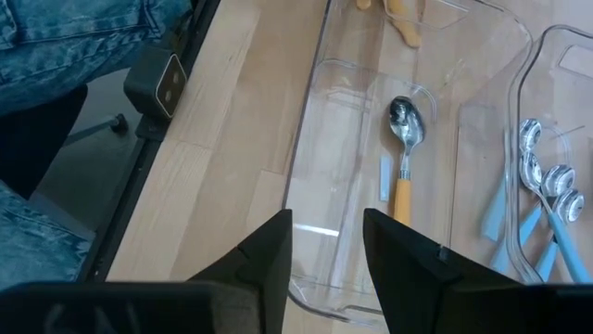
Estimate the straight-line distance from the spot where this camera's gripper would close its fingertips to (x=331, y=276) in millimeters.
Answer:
173

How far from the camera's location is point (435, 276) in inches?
2.38

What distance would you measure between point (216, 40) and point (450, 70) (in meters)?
0.265

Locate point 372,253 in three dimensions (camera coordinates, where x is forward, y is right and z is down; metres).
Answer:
(0.096, 0.023, 0.027)

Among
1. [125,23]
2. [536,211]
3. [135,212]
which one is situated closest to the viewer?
[135,212]

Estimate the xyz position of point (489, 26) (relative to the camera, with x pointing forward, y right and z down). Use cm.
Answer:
(37.9, 24.3, -18.1)

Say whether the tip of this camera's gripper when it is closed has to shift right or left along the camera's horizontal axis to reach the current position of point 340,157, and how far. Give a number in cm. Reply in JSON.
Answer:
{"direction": "right", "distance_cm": 3.0}

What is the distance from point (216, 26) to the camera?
1.006 ft

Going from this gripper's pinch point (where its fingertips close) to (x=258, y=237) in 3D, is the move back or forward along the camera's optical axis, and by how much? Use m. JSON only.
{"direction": "back", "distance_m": 0.030}

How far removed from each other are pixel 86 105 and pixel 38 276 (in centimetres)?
82.8

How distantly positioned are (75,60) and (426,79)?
0.547 metres

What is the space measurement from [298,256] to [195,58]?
0.696 feet

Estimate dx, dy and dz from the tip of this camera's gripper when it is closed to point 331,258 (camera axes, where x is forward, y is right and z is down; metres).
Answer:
(0.158, 0.018, 0.062)

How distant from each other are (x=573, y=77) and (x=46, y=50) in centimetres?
76.2

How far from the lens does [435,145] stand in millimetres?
317

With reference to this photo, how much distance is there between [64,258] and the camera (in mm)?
401

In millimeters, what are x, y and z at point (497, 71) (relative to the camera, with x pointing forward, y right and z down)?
(361, 241, -117)

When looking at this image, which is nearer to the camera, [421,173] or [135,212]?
[135,212]

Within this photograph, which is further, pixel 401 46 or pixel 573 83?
pixel 573 83

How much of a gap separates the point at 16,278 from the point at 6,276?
0.011m

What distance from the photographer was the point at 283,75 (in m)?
0.306

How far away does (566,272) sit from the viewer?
30.2 centimetres

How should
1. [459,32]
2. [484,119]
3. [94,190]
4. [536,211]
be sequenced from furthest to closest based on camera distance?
[94,190], [459,32], [484,119], [536,211]

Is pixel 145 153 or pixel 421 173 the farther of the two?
pixel 421 173

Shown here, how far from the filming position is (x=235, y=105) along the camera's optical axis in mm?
289

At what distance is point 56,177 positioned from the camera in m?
0.945

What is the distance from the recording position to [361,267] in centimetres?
26.9
